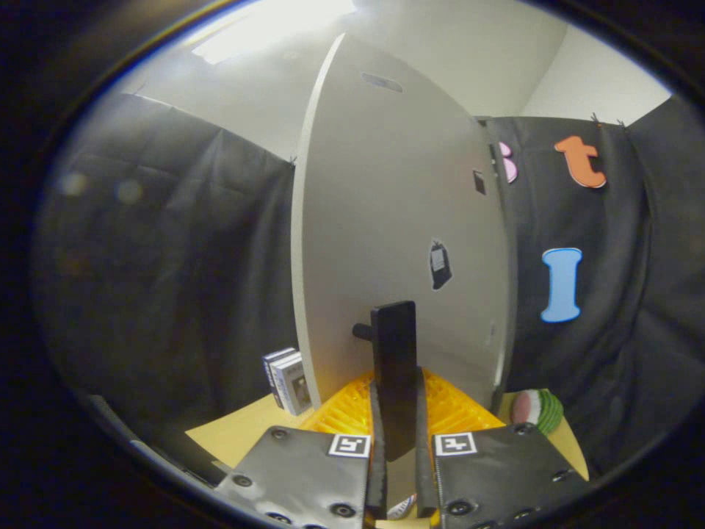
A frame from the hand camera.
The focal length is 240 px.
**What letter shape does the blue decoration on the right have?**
A capital letter I

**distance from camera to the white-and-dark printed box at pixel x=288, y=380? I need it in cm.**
69.0 cm

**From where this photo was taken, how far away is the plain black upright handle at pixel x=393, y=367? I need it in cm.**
11.5 cm

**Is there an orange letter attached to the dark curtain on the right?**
Yes, an orange letter is attached to the dark curtain on the right.

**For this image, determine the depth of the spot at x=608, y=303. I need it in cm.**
48.3 cm

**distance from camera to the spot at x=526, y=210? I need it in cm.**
68.4 cm

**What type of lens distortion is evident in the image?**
Strong fisheye distortion with dark corners

